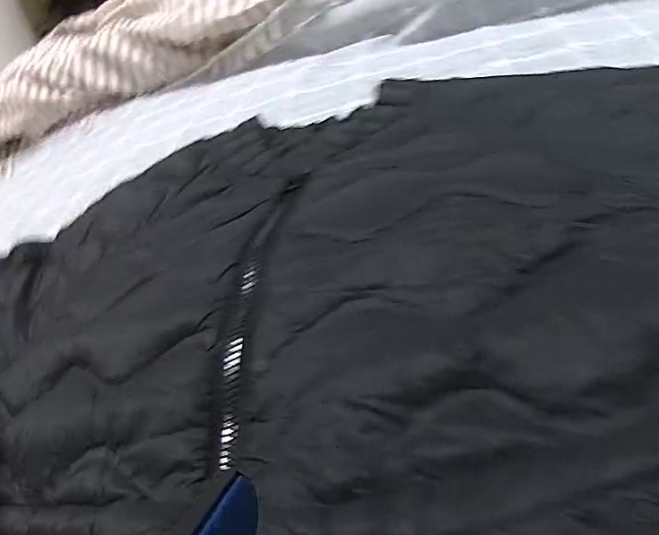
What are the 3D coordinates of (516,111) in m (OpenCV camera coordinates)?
(0.122, -0.108, 0.348)

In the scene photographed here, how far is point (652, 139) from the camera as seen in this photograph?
0.26 m

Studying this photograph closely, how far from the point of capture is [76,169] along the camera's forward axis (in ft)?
2.35

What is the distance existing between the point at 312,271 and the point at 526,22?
17.63 inches

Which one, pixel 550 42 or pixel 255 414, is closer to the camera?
pixel 255 414

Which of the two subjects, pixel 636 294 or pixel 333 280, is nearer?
pixel 636 294

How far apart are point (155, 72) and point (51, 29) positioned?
142.4cm

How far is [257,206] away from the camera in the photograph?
0.34 meters

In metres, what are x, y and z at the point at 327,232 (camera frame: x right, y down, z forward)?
(-0.001, -0.018, 0.283)

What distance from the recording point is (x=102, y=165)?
676 mm

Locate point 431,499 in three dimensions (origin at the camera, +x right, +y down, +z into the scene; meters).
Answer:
(0.030, 0.073, 0.161)

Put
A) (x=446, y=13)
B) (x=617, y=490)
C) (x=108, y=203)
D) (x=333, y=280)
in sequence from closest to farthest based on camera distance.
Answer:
(x=617, y=490) → (x=333, y=280) → (x=108, y=203) → (x=446, y=13)

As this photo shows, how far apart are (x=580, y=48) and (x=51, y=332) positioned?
0.48 metres

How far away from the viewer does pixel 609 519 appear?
0.405ft

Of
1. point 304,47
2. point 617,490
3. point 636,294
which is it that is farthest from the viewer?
point 304,47

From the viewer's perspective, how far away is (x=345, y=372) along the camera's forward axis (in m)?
0.22

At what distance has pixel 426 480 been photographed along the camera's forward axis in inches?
6.66

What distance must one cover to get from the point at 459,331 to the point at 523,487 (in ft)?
0.25

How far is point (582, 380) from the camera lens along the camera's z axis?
17.1 cm

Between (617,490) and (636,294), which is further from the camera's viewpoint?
(636,294)

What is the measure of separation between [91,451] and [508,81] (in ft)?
1.22

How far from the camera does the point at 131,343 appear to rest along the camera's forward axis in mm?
276

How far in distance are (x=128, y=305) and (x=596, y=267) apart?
0.24 meters
